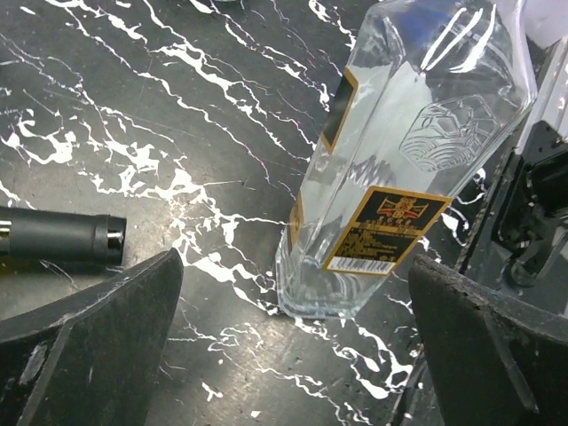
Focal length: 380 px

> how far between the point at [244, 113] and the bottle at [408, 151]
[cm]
20.0 cm
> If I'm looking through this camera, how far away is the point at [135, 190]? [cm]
28.1 cm
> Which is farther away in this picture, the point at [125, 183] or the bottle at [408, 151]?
The point at [125, 183]
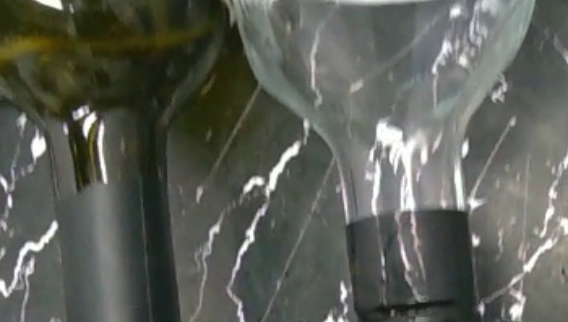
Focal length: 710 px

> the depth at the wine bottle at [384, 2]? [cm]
16.1 cm
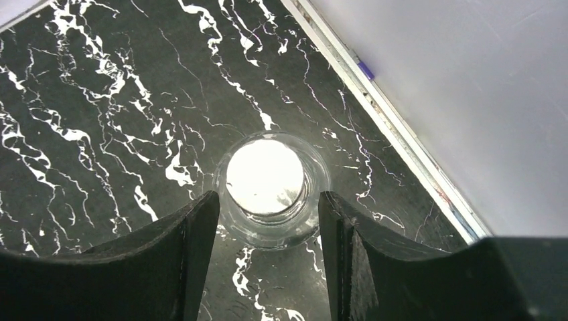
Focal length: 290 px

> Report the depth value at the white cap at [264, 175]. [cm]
12.0 cm
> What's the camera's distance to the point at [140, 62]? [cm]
37.1 cm
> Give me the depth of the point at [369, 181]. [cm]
35.5 cm
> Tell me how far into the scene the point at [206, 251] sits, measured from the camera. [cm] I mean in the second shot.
23.9 cm
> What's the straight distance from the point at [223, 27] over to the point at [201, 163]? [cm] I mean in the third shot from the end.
13.9 cm
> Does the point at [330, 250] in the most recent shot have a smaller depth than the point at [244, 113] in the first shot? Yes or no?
Yes
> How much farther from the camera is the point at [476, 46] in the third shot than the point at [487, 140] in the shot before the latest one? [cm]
3.3 cm
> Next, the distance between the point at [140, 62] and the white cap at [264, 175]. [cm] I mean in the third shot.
33.6 cm
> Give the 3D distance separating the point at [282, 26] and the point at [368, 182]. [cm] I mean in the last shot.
23.0 cm
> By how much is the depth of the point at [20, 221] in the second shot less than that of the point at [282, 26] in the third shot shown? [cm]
10.5 cm
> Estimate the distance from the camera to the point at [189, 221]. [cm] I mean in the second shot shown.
24.4 cm
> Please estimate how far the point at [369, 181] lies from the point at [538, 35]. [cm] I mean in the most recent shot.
20.5 cm
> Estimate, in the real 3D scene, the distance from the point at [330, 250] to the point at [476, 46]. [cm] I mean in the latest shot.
22.8 cm
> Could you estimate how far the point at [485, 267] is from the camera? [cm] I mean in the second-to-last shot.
19.7 cm
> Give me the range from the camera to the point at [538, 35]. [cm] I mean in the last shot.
19.3 cm
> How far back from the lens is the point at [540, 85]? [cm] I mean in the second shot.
20.1 cm
